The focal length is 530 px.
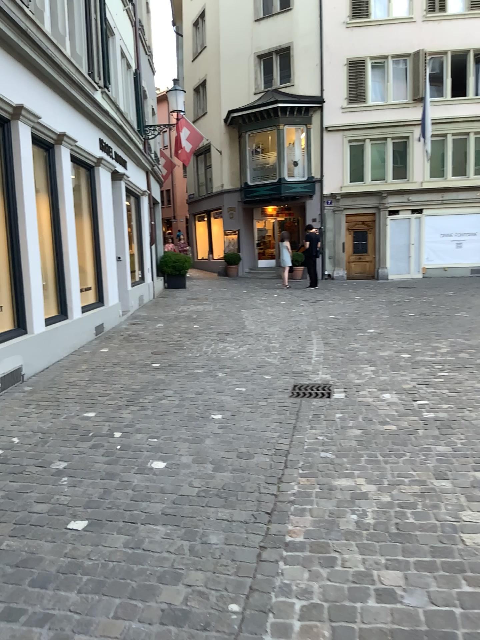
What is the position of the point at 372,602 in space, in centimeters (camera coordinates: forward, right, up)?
(193, 48, -105)

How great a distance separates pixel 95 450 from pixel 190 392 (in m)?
1.38

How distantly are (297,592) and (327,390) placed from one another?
2.71 meters

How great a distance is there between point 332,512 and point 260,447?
92 centimetres

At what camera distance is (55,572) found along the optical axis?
84.9 inches

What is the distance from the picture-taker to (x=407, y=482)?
285cm

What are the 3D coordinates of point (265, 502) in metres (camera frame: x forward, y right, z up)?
(2.72, 0.13, -0.97)

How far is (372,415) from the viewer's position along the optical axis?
3.98 meters

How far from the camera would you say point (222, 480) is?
2.98m

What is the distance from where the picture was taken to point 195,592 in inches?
79.9

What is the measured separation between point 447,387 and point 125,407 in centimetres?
267

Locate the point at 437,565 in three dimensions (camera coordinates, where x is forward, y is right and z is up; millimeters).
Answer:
(2129, 793, -1007)

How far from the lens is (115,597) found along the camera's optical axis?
2.00 meters

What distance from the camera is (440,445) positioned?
10.9 ft

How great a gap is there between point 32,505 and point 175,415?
1497 mm

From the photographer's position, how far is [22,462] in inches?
127

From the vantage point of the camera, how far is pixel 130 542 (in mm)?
2350
